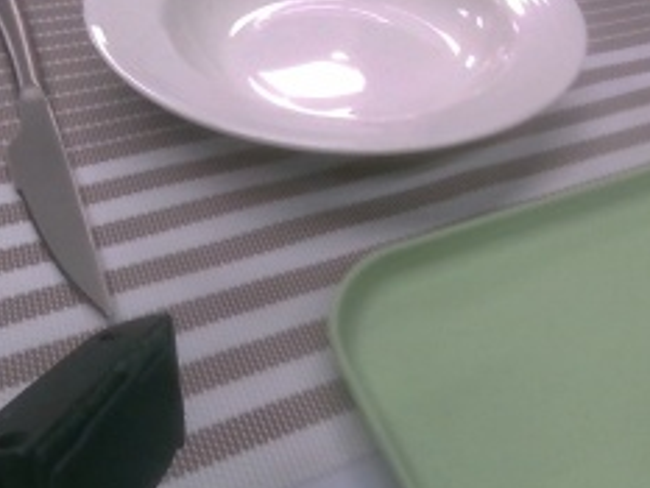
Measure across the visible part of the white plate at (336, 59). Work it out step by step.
True size ≈ 18.2 cm
Edges: (107, 61), (581, 61)
Size in the image = 581 - 107 = 474 px
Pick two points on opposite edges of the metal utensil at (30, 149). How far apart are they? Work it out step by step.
True size ≈ 1.9 cm
Edges: (9, 156), (59, 141)
Size in the image = √((59 - 9)² + (156 - 141)²) = 52 px
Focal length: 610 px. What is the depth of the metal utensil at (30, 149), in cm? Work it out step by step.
Distance = focal length · true size / size in the image = 610 · 1.9 / 52 = 22.3 cm
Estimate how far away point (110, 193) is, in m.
0.223
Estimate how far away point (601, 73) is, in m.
0.300
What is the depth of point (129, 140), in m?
0.242
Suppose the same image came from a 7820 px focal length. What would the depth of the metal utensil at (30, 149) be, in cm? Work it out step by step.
Distance = focal length · true size / size in the image = 7820 · 1.9 / 52 = 285.7 cm
